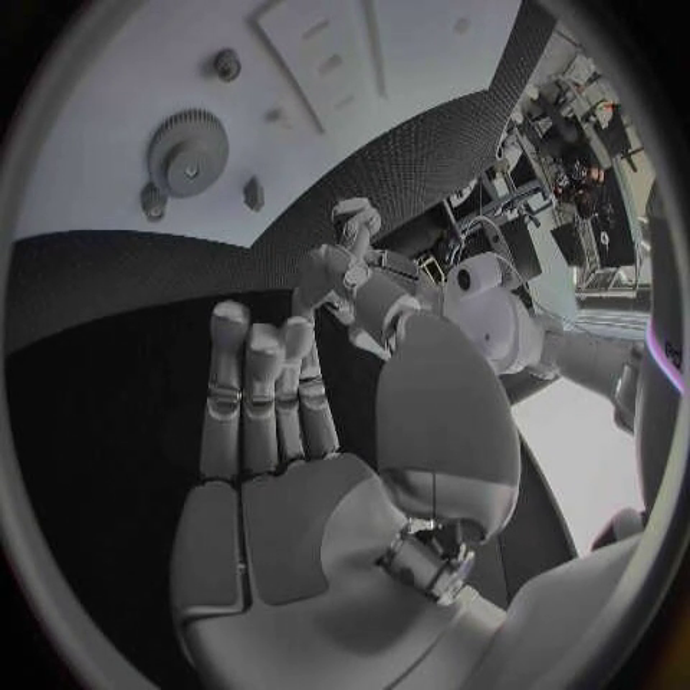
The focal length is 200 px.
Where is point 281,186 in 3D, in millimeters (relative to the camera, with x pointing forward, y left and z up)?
(186, 66, 143)

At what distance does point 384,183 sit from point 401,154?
0.207 ft

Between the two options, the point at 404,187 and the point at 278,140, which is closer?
the point at 278,140

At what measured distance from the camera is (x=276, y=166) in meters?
0.16

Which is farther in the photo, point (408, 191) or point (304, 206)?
point (408, 191)

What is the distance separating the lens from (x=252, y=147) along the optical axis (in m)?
0.12

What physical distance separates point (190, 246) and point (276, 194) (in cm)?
11.4

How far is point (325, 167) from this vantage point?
194mm

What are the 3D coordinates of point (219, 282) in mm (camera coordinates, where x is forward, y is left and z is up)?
(294, 211, 87)

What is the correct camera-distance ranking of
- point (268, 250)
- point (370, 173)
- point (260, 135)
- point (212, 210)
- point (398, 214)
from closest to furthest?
point (260, 135), point (212, 210), point (370, 173), point (268, 250), point (398, 214)

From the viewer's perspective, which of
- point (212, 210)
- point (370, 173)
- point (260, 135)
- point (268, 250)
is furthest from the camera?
point (268, 250)

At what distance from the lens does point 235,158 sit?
4.77 inches

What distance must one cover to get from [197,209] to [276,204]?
0.325 ft

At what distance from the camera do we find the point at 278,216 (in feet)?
0.78

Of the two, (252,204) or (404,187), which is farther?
(404,187)

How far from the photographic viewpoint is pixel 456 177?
356 millimetres

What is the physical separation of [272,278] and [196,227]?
0.880ft

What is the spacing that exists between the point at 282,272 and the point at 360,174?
0.26 m

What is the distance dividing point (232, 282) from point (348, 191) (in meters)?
0.24

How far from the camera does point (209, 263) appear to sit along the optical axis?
0.23 m

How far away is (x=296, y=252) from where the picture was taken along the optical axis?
0.38m

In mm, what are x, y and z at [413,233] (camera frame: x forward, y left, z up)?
(1093, -462, 557)

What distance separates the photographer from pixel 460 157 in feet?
0.89
